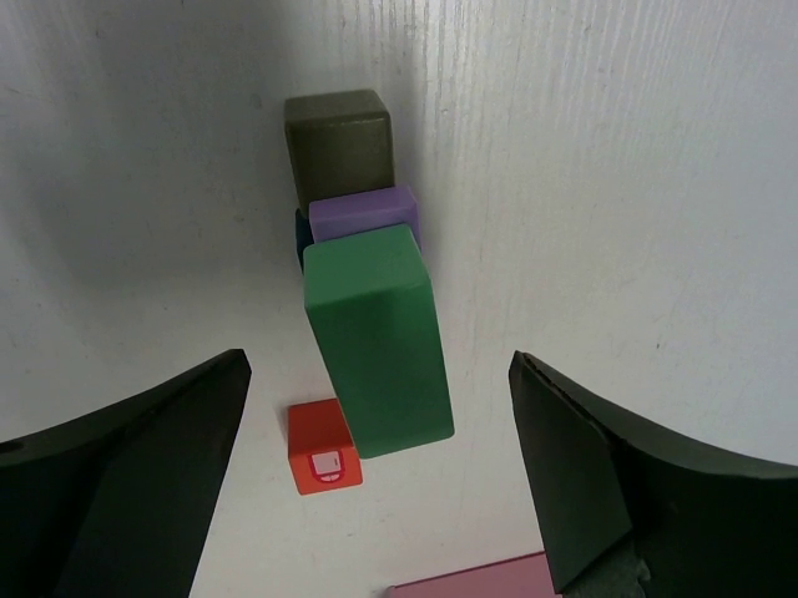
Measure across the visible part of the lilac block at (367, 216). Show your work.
Actual size ≈ 3.0 cm
Endpoints: (309, 216), (418, 216)
Size in the image = 418 − 309 = 109 px
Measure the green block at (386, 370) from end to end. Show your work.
Actual size ≈ 6.3 cm
Endpoints: (353, 235), (406, 447)
Size in the image = √((406 − 353)² + (447 − 235)²) = 219 px
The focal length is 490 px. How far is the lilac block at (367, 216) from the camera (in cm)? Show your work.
Depth = focal length × actual size / size in the image = 490 × 3.0 / 109 = 13.5 cm
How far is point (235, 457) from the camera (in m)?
0.244
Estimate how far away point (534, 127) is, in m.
0.172
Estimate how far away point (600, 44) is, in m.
0.160
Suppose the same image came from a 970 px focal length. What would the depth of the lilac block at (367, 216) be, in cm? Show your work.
Depth = focal length × actual size / size in the image = 970 × 3.0 / 109 = 26.7 cm
